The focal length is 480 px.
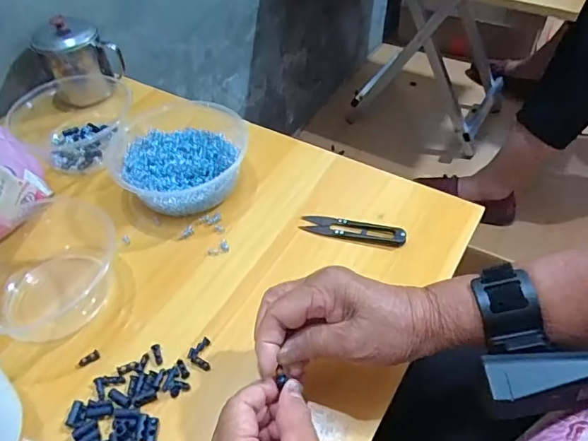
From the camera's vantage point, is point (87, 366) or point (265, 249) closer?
point (87, 366)

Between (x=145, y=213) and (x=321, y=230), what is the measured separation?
18.4 cm

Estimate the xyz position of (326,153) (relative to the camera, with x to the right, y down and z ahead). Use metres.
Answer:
(0.036, -0.076, 0.540)

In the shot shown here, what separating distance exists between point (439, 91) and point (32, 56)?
1.149m

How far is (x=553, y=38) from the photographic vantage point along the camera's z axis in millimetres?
1200

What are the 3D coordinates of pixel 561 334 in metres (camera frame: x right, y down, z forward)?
(0.170, 0.073, 0.304)

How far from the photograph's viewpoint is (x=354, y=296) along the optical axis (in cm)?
32.0

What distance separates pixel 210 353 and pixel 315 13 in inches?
41.70

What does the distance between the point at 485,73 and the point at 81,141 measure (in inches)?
51.19

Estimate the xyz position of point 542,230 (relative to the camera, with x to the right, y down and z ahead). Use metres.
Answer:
(0.563, 0.023, 1.080)

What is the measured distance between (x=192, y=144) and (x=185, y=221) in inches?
3.74

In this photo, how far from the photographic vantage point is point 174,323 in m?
0.415

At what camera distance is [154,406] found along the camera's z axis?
0.368m

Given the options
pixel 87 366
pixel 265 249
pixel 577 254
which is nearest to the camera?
pixel 577 254

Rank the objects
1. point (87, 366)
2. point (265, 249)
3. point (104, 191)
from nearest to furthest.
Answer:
point (87, 366)
point (265, 249)
point (104, 191)

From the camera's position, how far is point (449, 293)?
326mm

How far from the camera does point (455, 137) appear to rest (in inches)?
50.70

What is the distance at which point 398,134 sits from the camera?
132.0 cm

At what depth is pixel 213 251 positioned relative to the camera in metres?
0.464

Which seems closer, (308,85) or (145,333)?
(145,333)

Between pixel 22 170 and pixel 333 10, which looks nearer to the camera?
pixel 22 170

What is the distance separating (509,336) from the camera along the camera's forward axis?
30.8 cm

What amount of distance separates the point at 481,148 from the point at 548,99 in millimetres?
361
